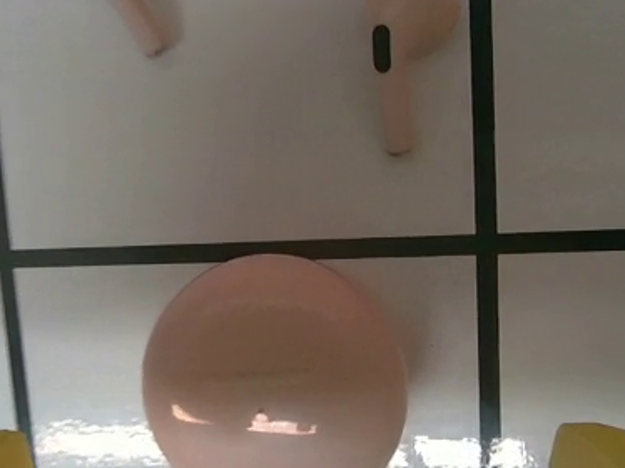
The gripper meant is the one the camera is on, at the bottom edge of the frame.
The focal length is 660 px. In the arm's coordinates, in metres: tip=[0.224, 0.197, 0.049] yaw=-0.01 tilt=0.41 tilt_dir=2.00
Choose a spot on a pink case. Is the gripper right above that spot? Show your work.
Pink case: at (276, 388)
Going straight down, the gripper lands at: (313, 400)
Gap right in the picture ~ -0.007 m
Gap up in the picture ~ 0.002 m
Picture right, in the arm's axes = (cos(yaw), sin(yaw)) = (cos(-0.01), sin(-0.01)) = (1.000, -0.010)
Picture up, in the arm's axes = (-sin(yaw), cos(yaw)) = (0.010, 1.000)
Move = gap right * picture right + gap up * picture up = -0.007 * (1.000, -0.010) + 0.002 * (0.010, 1.000) = (-0.007, 0.002) m
Target = tip + move = (0.224, 0.197) + (-0.007, 0.002) = (0.217, 0.199) m
Distance to move = sqrt((-0.007)**2 + 0.002**2) = 0.007 m
Lined up (within 0.02 m)? 0.007 < 0.02, so yes
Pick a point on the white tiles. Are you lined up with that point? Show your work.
White tiles: at (243, 146)
Going straight down, the gripper lands at: (313, 400)
Gap right in the picture ~ -0.015 m
Gap up in the picture ~ 0.045 m
Picture right, in the arm's axes = (cos(yaw), sin(yaw)) = (cos(-0.01), sin(-0.01)) = (1.000, -0.010)
Picture up, in the arm's axes = (-sin(yaw), cos(yaw)) = (0.010, 1.000)
Move = gap right * picture right + gap up * picture up = -0.015 * (1.000, -0.010) + 0.045 * (0.010, 1.000) = (-0.015, 0.045) m
Target = tip + move = (0.224, 0.197) + (-0.015, 0.045) = (0.209, 0.242) m
Distance to move = sqrt((-0.015)**2 + 0.045**2) = 0.047 m
Lined up (within 0.02 m)? 0.047 >= 0.02, so no
